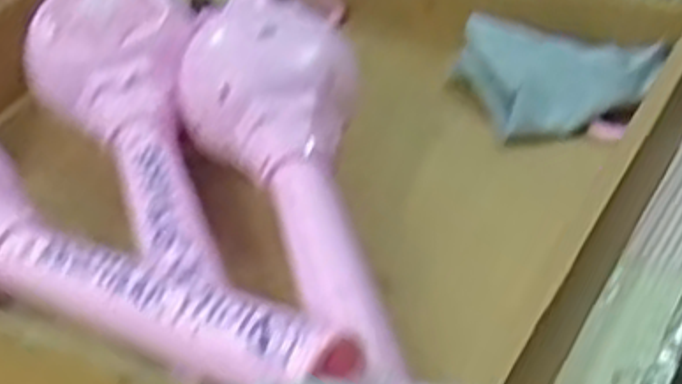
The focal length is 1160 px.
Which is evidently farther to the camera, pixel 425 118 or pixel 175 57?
pixel 425 118

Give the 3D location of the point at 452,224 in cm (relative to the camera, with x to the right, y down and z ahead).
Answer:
(5.9, 1.7, 61.4)

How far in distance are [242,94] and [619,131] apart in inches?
7.83

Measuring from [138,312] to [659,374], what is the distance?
21.9cm

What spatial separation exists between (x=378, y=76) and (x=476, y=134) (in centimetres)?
10.3

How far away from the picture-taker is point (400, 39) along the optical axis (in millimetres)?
730

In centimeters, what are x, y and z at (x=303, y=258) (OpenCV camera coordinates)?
(-1.5, 2.9, 51.1)

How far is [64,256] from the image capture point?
0.495 metres

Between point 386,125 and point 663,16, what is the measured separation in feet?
0.593

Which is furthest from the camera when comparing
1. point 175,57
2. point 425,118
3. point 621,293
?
point 425,118

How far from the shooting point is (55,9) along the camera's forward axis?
0.634 metres

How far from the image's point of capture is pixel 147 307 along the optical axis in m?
0.456

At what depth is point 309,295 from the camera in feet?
1.632

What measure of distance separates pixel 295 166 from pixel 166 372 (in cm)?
13.0

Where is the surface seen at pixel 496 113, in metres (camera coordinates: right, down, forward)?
(0.084, -0.043, 0.624)

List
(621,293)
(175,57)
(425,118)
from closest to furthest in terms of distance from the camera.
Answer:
(621,293) < (175,57) < (425,118)

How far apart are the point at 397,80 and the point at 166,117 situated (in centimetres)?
16.7

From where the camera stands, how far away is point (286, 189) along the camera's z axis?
541mm

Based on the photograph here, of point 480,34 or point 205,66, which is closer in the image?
point 205,66

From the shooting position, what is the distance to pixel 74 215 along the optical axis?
62.8 centimetres

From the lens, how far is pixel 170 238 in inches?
20.71

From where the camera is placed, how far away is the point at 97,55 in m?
0.617
